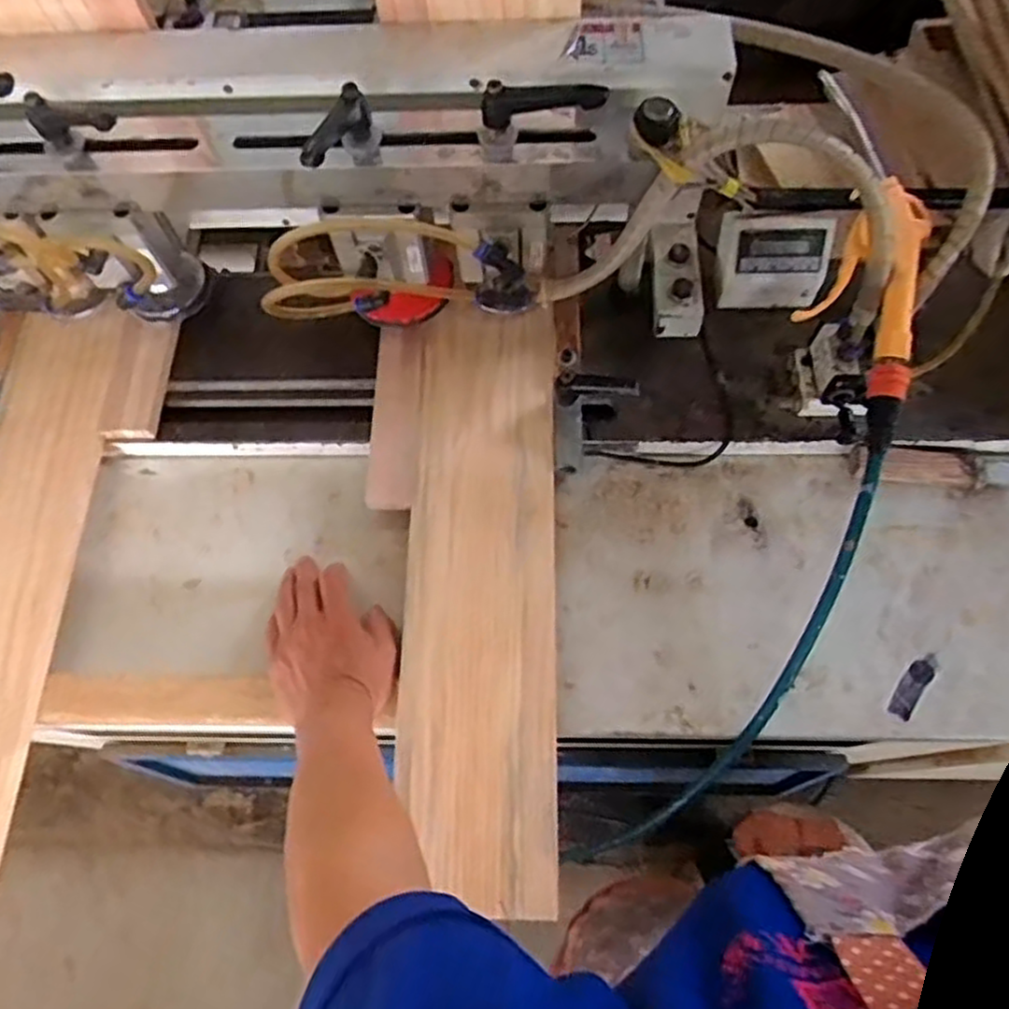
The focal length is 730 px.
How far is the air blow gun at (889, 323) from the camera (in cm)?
56.7
